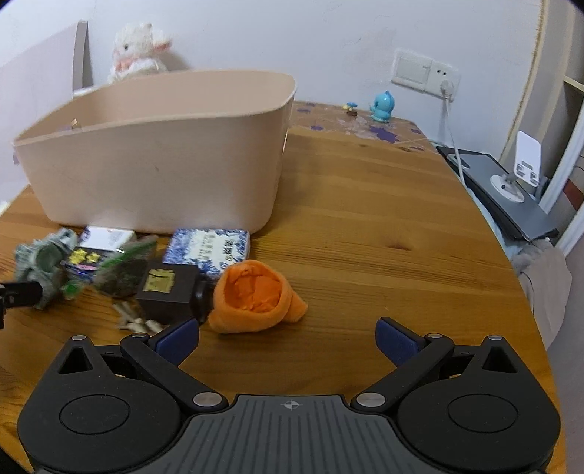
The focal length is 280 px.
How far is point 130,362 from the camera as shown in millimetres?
71

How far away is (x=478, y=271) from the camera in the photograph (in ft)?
0.752

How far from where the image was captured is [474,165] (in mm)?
511

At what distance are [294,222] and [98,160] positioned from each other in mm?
178

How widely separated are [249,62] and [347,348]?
1.930 feet

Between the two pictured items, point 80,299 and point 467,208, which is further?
point 467,208

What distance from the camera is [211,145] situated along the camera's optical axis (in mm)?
161

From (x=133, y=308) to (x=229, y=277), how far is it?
0.247 ft

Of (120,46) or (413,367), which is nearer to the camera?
(413,367)

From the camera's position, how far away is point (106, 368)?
0.193ft

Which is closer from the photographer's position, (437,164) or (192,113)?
(192,113)

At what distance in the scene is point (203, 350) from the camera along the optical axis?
6.24 inches

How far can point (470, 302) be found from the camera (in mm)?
201

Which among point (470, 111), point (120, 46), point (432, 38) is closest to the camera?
point (120, 46)

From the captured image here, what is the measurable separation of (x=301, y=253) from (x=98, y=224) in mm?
189

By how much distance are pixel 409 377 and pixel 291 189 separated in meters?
0.252

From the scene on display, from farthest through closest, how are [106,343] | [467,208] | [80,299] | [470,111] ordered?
1. [470,111]
2. [467,208]
3. [80,299]
4. [106,343]

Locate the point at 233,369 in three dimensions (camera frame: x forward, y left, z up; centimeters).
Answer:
(15.2, 3.6, -8.0)

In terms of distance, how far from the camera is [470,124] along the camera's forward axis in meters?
0.556

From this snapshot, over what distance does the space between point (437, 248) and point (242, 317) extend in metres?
0.200

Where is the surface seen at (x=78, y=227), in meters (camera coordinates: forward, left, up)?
(0.228, 0.225, 0.015)

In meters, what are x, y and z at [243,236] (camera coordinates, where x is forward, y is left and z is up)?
(0.207, 0.036, 0.001)

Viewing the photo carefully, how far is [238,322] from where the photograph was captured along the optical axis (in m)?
0.154
